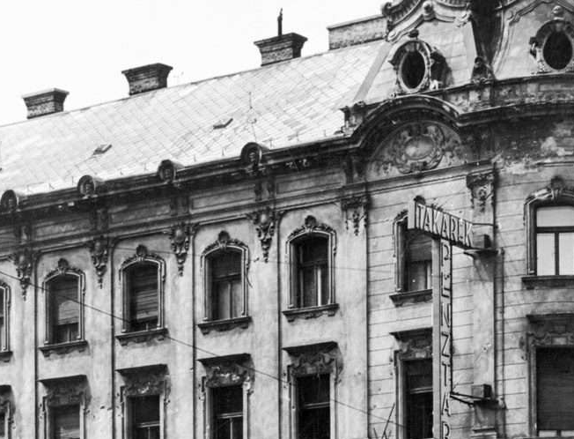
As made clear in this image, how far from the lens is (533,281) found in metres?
54.5

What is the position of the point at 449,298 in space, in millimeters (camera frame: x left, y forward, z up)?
(-3752, 55039, -1819)

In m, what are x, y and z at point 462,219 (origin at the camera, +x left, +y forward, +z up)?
(-4.05, 55.01, 0.01)

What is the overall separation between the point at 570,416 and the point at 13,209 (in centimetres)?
1703

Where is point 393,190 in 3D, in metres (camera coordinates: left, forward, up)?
(-2.51, 56.57, 0.68)

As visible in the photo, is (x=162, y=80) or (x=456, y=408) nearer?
(x=456, y=408)

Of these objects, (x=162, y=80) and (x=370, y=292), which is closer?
(x=370, y=292)

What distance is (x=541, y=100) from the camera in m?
54.4

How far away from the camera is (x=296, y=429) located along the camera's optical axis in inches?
2263

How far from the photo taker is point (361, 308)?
2230 inches

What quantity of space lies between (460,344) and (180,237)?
8.77 meters

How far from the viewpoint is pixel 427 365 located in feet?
182

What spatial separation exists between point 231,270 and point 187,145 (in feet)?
15.8

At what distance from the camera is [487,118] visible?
54.8 m

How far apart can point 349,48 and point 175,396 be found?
10.5 meters

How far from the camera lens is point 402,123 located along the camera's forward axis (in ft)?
185

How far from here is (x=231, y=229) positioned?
59.3 metres

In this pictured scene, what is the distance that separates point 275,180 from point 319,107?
2.83 meters

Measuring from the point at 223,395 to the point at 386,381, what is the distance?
5.11 meters

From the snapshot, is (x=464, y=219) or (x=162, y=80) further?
(x=162, y=80)

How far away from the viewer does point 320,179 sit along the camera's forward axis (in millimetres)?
57788
